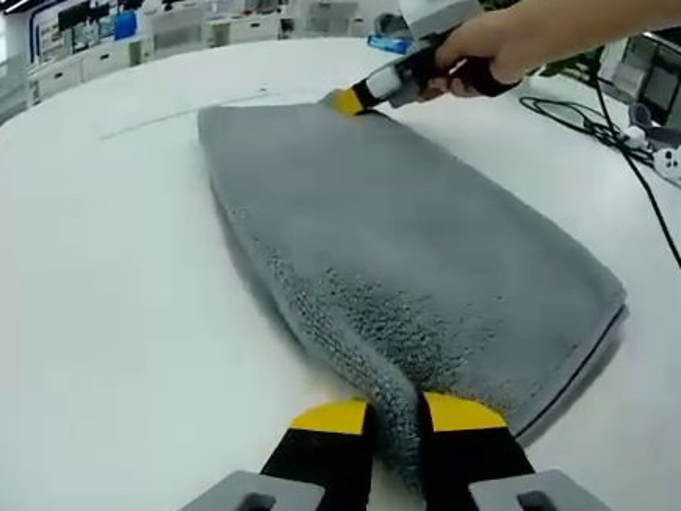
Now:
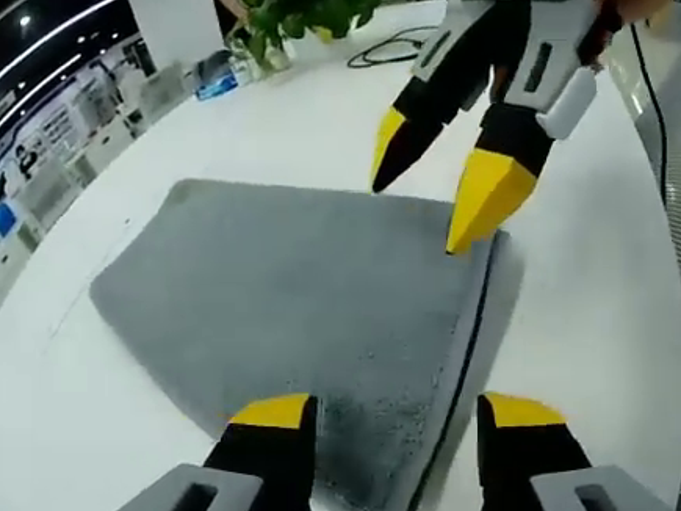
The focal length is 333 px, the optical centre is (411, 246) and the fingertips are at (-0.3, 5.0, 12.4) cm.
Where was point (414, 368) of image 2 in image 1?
[522, 368]
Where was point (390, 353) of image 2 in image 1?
[506, 342]
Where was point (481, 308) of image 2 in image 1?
[589, 356]
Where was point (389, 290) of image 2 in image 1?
[525, 290]
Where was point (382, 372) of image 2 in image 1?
[494, 354]
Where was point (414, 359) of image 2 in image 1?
[525, 360]
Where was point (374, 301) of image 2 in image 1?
[510, 289]
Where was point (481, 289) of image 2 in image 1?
[596, 341]
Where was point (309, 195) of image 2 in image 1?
[470, 171]
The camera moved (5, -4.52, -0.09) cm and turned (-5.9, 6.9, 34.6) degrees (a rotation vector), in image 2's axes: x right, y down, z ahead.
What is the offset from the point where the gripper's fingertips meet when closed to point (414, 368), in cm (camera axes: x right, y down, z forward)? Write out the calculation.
In image 1: (522, 368)
Lens distortion: too large to triangulate
Depth by eye: about 14.7 cm
Right of the camera: about 0.1 cm
Down from the camera: about 5.7 cm
Offset = (right, down, depth) - fingertips = (0.1, 5.7, 14.7) - (-0.3, 5.0, 12.4) = (0.4, 0.7, 2.3) cm
Between the fingers? no
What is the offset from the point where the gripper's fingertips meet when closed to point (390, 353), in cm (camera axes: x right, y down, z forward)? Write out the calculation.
In image 1: (506, 342)
Lens distortion: too large to triangulate
Depth by eye: about 15.5 cm
Right of the camera: about -1.0 cm
Down from the camera: about 5.2 cm
Offset = (right, down, depth) - fingertips = (-1.0, 5.2, 15.5) - (-0.3, 5.0, 12.4) = (-0.7, 0.2, 3.1) cm
Between the fingers? no
